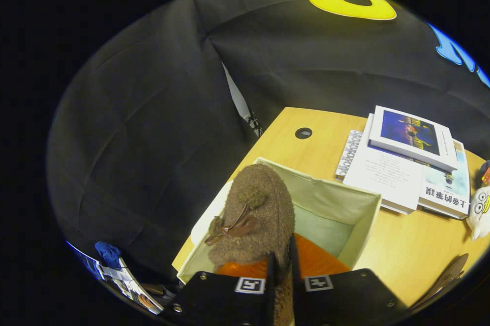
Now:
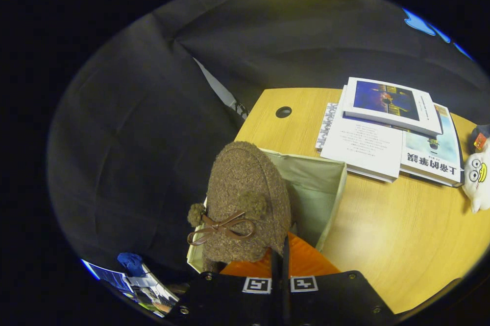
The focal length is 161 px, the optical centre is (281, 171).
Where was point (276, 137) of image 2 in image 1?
[293, 158]
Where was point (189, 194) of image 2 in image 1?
[188, 198]
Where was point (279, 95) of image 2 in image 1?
[299, 115]
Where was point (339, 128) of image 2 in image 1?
[364, 156]
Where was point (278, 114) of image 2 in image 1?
[297, 135]
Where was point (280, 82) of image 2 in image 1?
[302, 102]
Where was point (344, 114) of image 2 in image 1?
[369, 143]
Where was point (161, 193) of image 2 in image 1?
[157, 194]
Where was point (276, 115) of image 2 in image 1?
[295, 135]
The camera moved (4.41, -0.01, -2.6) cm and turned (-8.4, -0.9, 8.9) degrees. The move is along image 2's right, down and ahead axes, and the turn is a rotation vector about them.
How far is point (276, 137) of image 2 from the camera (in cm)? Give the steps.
Match in image 1: (293, 158)
Lens distortion: too large to triangulate
Estimated depth ≈ 47.7 cm
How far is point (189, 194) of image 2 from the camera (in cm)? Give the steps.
Match in image 1: (188, 198)
Lens distortion: too large to triangulate
Estimated depth ≈ 79.5 cm
